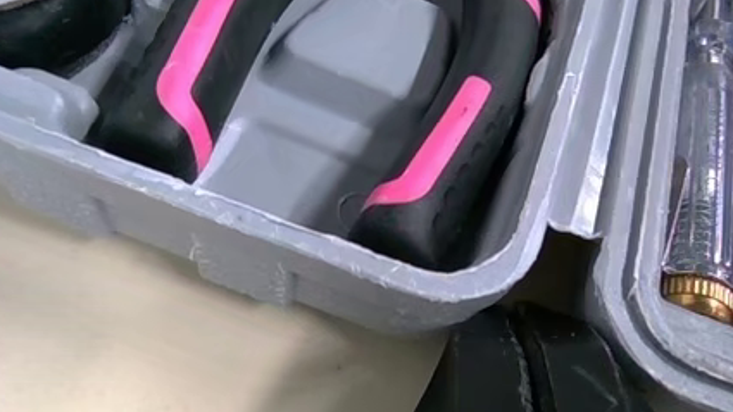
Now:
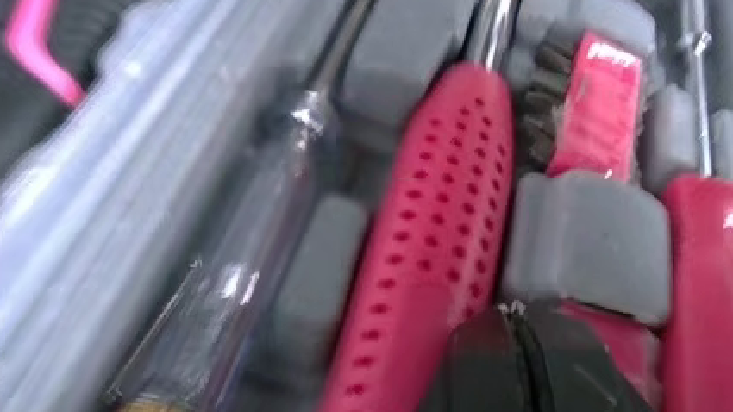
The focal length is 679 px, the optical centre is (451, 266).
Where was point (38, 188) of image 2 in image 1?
[573, 89]
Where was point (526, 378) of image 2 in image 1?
on the gripper
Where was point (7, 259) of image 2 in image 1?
[576, 146]
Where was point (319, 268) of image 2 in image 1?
out of view
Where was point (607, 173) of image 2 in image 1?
out of view
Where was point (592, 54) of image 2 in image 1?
out of view
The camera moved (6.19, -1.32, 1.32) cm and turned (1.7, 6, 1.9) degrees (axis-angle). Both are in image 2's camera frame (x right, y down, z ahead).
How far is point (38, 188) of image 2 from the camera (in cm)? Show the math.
Same point in image 1: (573, 89)
Lens distortion: small
Without the rotation = (573, 89) rotated by (-1.7, -6, -1.9) degrees = (495, 110)
Parallax in x = 495 - 38 = 457 px
Pixels from centre = 495 - 451 = 44 px
Depth = (focal length * move right - pixels from centre * move ahead) / parallax = (679 * 6.19 - 44 * 1.32) / 457 = (4203.01 - 58.08) / 457 = 4144.93 / 457 = 9.1 cm
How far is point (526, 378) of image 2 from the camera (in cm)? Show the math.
Same point in image 1: it moves with the camera, so can't triangulate
Estimated depth ≈ 7.4 cm
